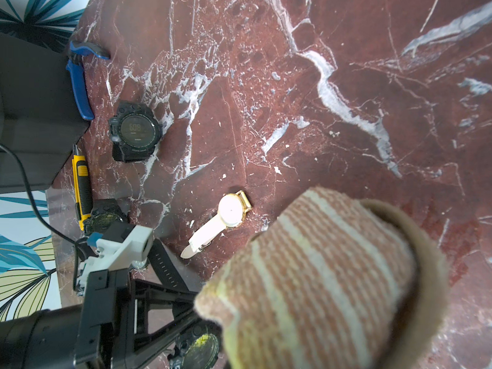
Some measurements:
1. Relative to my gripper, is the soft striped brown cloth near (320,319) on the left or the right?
Hmm, right.
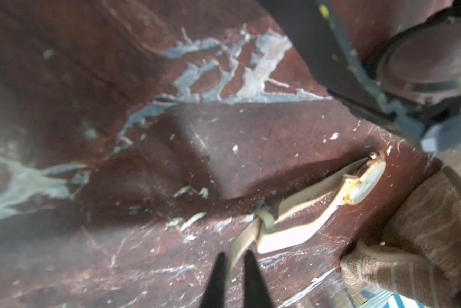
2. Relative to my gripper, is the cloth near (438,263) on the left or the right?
Hmm, right.
